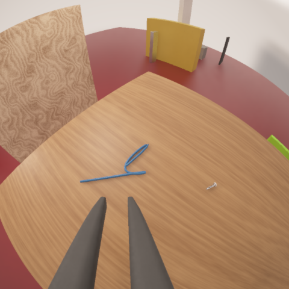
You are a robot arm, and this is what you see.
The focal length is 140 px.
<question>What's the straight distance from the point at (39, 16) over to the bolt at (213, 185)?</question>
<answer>71.0 cm</answer>
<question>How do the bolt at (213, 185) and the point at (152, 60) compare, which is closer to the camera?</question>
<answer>the bolt at (213, 185)</answer>
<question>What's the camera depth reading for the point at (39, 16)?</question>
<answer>24.0 cm</answer>
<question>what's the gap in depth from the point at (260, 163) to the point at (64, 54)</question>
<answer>19.3 cm</answer>
